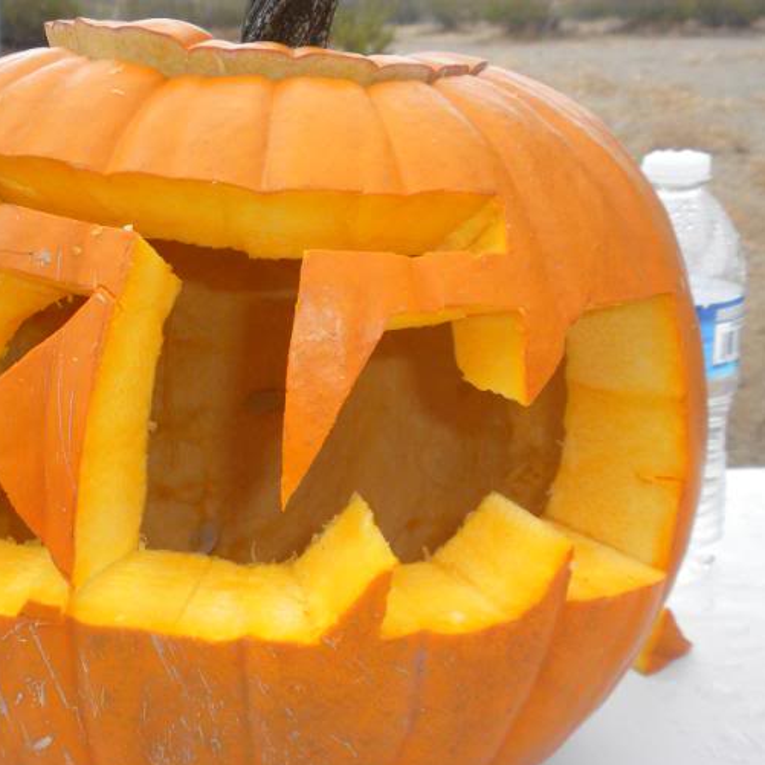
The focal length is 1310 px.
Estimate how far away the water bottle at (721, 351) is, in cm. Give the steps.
Edges: (666, 149), (711, 562)
True size ≈ 20.0 cm
Apparent size = √((711 − 666)² + (562 − 149)²) = 415 px
Distance = focal length × true size / apparent size = 1310 × 20.0 / 415 = 63.1 cm
